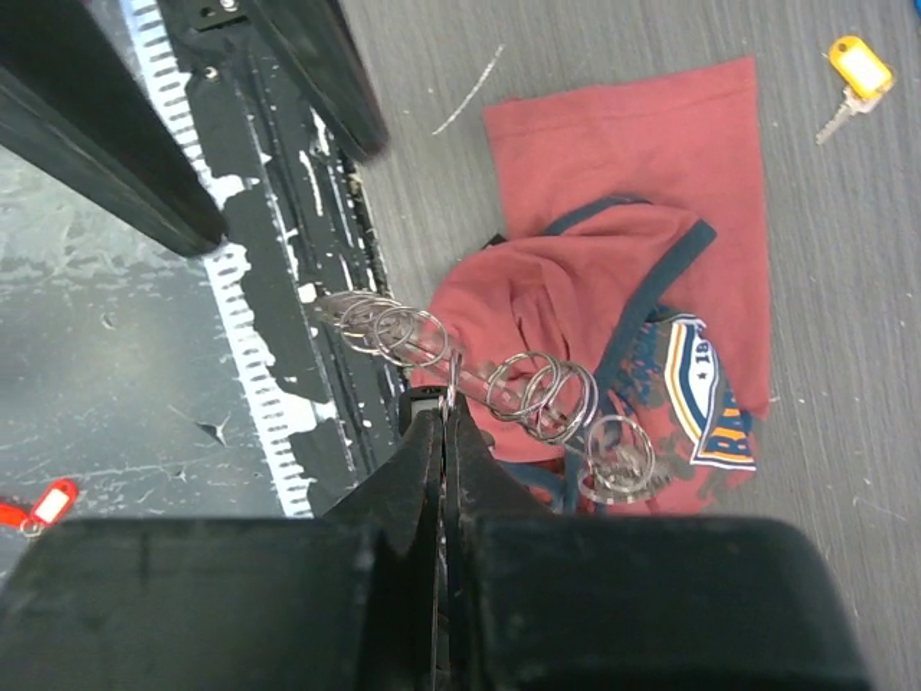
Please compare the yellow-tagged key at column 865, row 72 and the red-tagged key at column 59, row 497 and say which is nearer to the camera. The yellow-tagged key.
